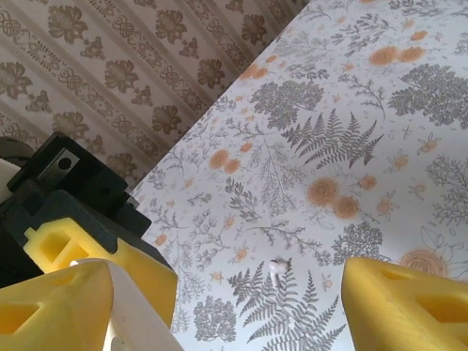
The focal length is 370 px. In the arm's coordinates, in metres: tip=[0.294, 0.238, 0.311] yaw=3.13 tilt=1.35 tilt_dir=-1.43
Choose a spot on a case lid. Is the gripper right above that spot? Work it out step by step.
Case lid: pixel (141, 320)
Going straight down, the gripper lands: below the picture
Error right in the picture: about -0.025 m
Error up in the picture: about -0.006 m, ignoring height (the point only appears above the landing spot because of the viewpoint)
Picture right, in the arm's axes = (cos(yaw), sin(yaw)) = (cos(3.13), sin(3.13)) = (-1.000, 0.012)
Picture up, in the arm's axes = (-sin(yaw), cos(yaw)) = (-0.012, -1.000)
Move = error right * picture right + error up * picture up = -0.025 * (-1.000, 0.012) + (-0.006) * (-0.012, -1.000) = (0.025, 0.006) m
Target = tip + move = (0.294, 0.238) + (0.025, 0.006) = (0.319, 0.244) m
Distance to move = sqrt(0.025^2 + 0.006^2) = 0.026 m
Lined up (within 0.02 m)? 0.026 >= 0.02, so no
